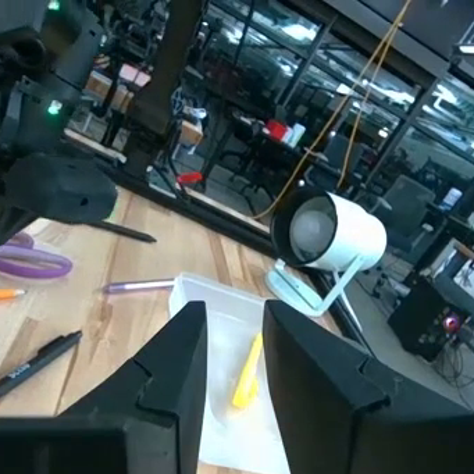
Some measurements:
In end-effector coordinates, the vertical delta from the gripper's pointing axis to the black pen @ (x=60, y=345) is 13 cm down.
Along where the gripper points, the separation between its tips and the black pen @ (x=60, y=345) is 19 cm.
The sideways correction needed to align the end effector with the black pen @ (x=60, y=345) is 12 cm left.
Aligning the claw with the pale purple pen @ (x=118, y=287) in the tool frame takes 10 cm left and 14 cm down.
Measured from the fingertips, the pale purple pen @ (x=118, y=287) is 36 cm away.
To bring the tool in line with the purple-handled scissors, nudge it left.
